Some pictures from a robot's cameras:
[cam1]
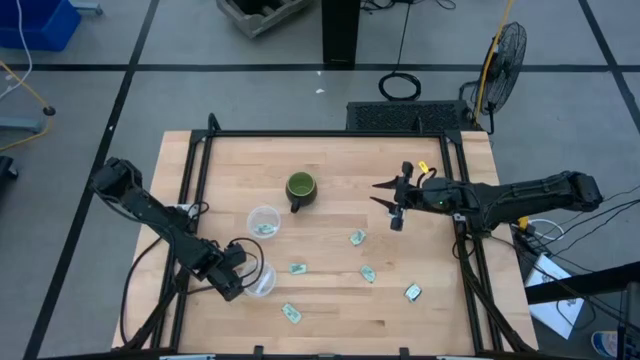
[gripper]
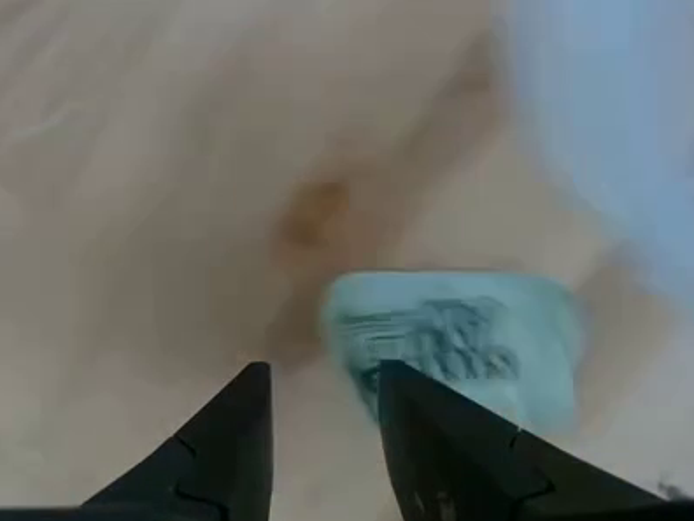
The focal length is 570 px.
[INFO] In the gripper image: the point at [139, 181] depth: 0.10 m
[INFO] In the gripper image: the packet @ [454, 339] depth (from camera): 0.11 m
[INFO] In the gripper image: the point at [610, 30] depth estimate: 0.11 m
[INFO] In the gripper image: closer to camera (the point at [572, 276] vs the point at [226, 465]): The point at [226, 465]
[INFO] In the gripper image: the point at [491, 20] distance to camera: 0.11 m
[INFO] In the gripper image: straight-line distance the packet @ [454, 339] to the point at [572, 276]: 0.03 m
